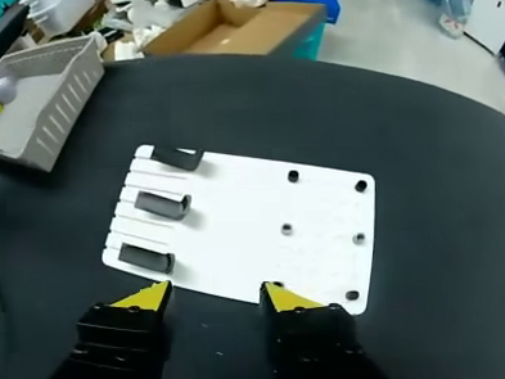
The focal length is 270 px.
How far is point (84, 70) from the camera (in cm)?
38.7
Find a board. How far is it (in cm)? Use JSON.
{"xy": [251, 233], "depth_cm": 28.0}
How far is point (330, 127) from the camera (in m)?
0.324
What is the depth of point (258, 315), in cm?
25.2
